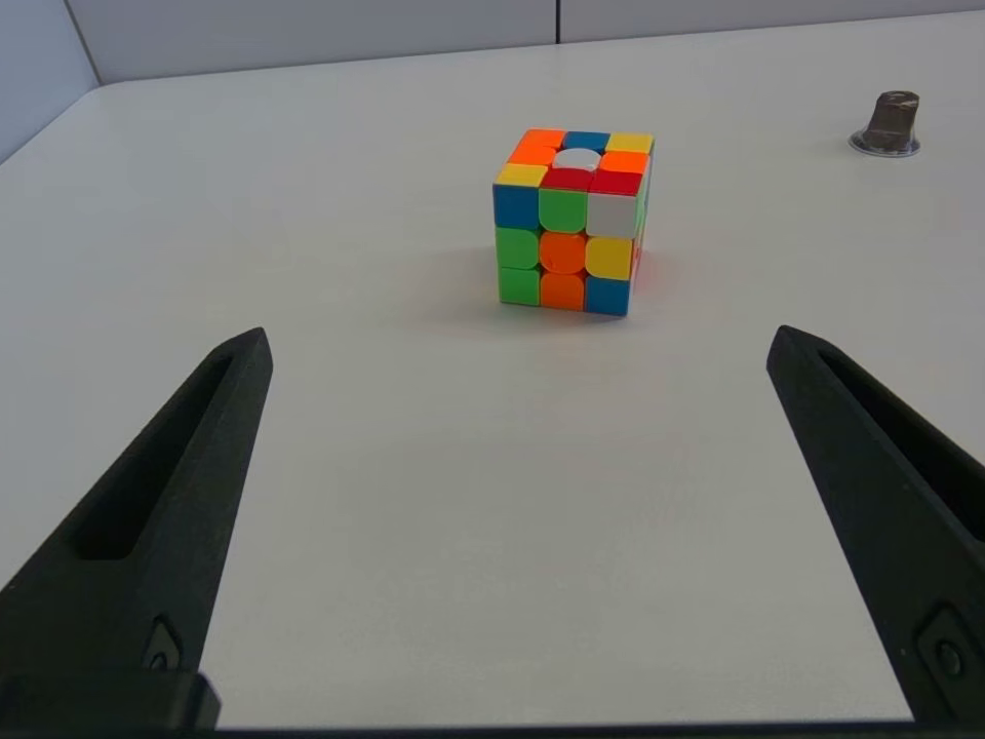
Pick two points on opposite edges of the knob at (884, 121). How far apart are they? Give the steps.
Real span ≈ 3.5 cm
Edges: (884, 92), (884, 156)
Span in the image = 156 - 92 = 64 px
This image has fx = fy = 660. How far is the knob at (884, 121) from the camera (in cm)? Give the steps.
Distance from the camera = focal length * real span / span in the image = 660 * 3.5 / 64 = 36.1 cm
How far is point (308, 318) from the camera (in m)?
0.296
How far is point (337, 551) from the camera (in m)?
0.204
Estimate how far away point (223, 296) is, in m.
0.315
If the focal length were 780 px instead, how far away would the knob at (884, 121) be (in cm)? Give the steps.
Distance from the camera = focal length * real span / span in the image = 780 * 3.5 / 64 = 42.7 cm
